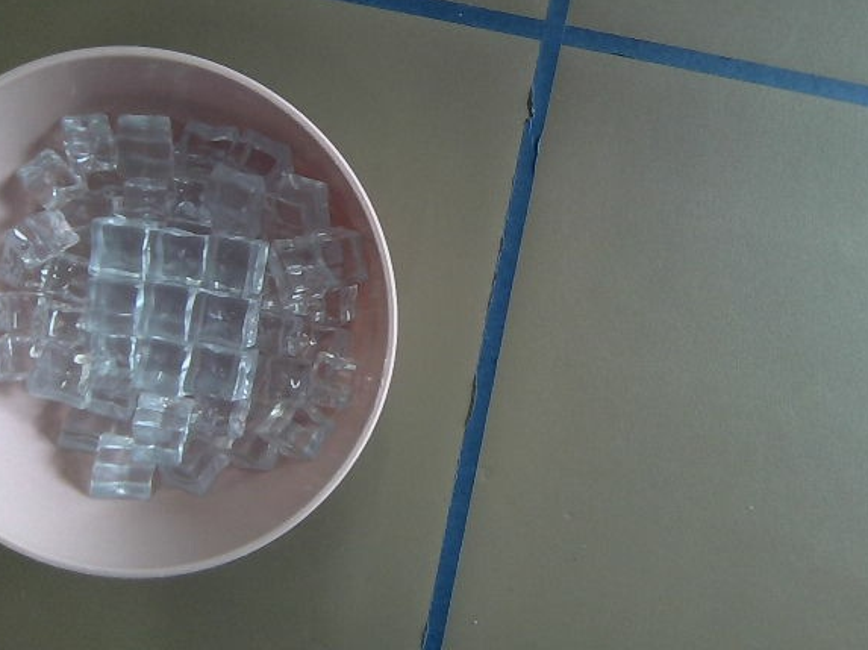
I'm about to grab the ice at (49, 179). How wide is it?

That'd be about 0.9 in.

